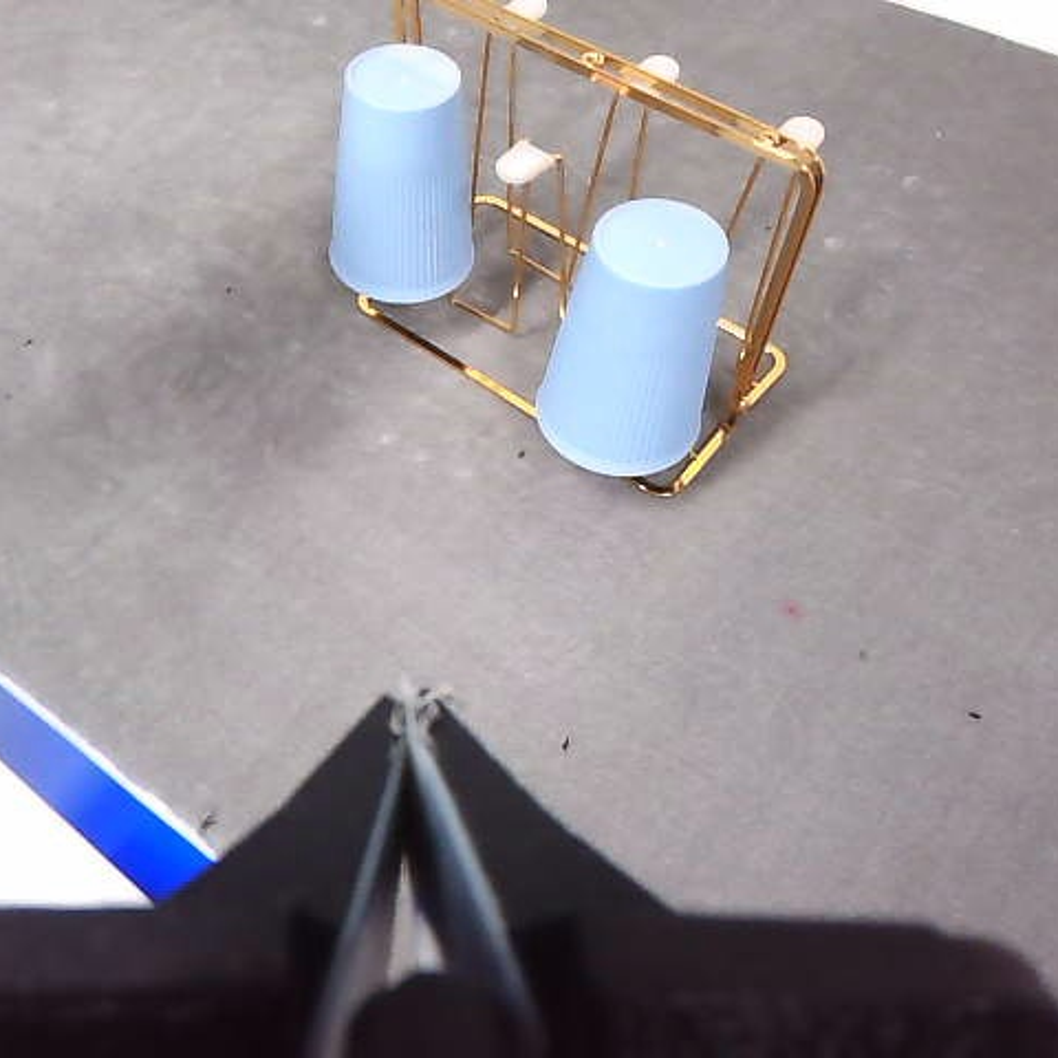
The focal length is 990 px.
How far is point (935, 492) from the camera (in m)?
0.514
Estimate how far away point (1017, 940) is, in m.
0.400
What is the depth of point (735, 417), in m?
0.531
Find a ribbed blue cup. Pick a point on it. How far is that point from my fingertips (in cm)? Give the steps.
Where the fingertips would meet: at (417, 717), depth ≈ 13.4 cm
Ribbed blue cup: at (404, 236), depth ≈ 49.7 cm
Ahead = object depth - fingertip depth = 49.7 - 13.4 = 36.3 cm
Right of the fingertips ≈ -0.7 cm
Down from the fingertips ≈ -17.0 cm
Straight-line distance = sqrt(ahead^2 + right^2 + down^2) = sqrt(36.3^2 + (-0.7)^2 + (-17.0)^2) = 40.1 cm
